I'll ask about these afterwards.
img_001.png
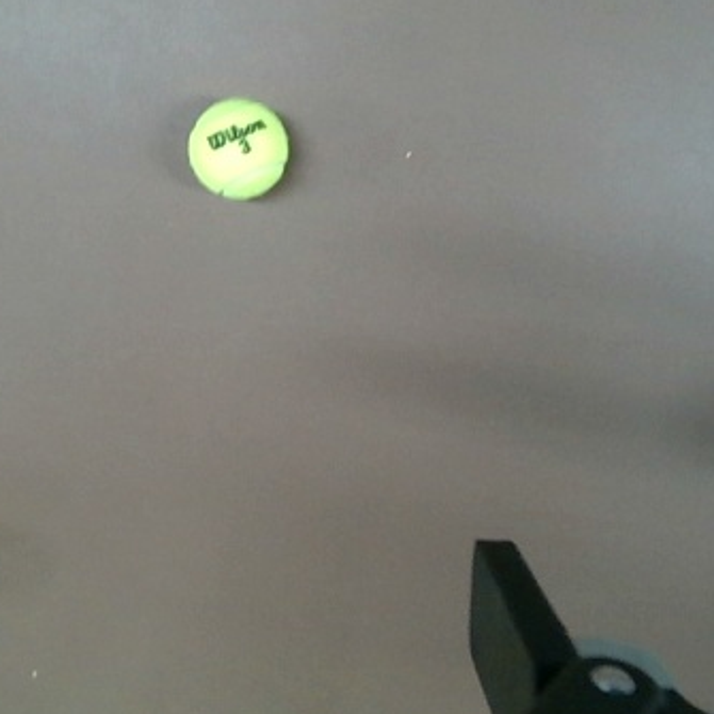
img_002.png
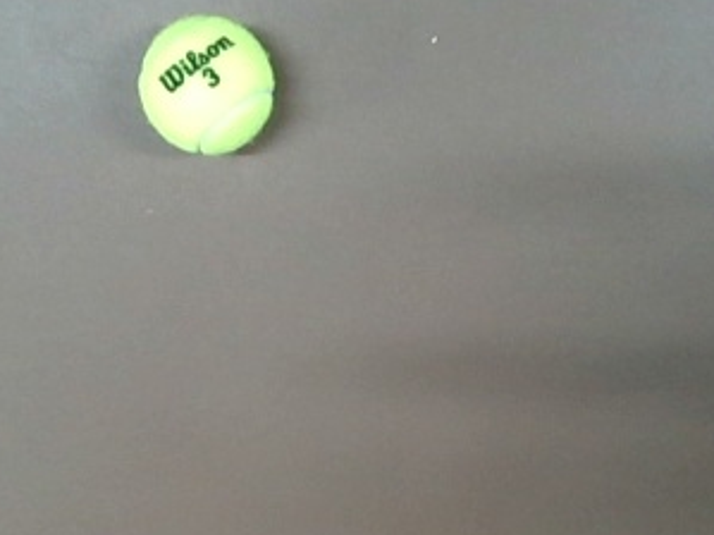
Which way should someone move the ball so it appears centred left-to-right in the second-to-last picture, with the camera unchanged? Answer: Right
